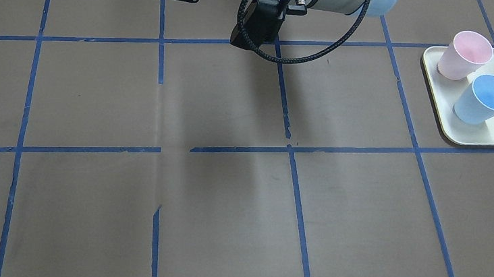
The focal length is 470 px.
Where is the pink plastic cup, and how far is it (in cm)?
(468, 51), 93.9 cm
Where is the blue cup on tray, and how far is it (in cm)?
(488, 96), 89.5 cm
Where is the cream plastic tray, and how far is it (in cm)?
(482, 94), 89.5 cm
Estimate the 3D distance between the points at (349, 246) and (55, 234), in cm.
48.7
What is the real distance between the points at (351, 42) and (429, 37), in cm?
16.8
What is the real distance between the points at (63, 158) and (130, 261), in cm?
21.8
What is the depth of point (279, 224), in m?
0.796
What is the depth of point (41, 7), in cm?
99.7
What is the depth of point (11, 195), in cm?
79.8
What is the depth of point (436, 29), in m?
1.023
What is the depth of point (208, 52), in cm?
96.0
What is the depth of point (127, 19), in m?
0.995
